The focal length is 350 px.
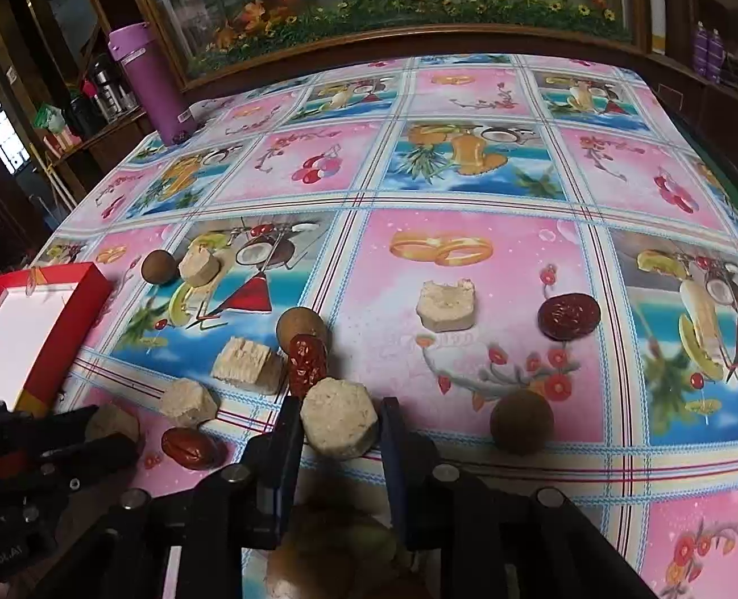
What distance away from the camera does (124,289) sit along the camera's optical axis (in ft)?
0.701

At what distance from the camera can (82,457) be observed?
9.6 centimetres

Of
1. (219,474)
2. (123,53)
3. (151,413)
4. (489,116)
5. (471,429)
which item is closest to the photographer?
(219,474)

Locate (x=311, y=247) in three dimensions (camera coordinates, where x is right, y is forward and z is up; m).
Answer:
(-0.032, 0.195, 0.030)

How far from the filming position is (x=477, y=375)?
0.426 feet

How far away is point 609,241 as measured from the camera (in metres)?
0.160

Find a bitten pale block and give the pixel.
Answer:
(446, 305)

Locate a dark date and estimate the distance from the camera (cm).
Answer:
(569, 314), 12.4 cm

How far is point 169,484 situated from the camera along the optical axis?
11.7 centimetres

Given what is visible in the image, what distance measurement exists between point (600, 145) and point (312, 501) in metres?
0.321

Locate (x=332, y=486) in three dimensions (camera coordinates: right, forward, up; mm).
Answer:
(-12, 111, -66)

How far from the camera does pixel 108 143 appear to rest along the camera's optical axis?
3.750 feet

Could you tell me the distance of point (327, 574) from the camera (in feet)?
0.294

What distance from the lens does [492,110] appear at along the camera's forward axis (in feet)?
0.944

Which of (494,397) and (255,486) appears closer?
(255,486)

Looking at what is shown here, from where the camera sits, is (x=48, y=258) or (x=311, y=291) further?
(x=48, y=258)

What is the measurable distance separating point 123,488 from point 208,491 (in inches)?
4.08

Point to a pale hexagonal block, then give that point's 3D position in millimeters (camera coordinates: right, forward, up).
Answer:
(338, 423), at (-9, 101, -38)

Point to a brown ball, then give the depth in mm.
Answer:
[521, 420], 100 mm

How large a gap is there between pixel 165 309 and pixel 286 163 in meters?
0.161

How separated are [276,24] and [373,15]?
345 mm
